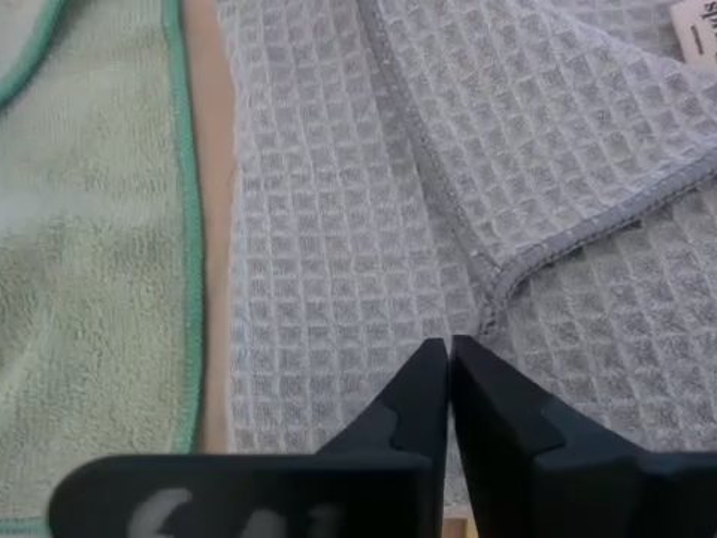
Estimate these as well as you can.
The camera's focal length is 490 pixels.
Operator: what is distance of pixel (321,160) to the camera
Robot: 13.9 cm
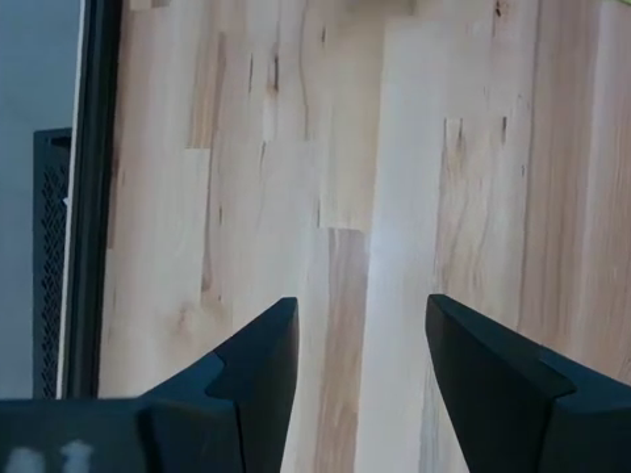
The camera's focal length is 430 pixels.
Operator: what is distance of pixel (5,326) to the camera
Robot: 153.7 cm
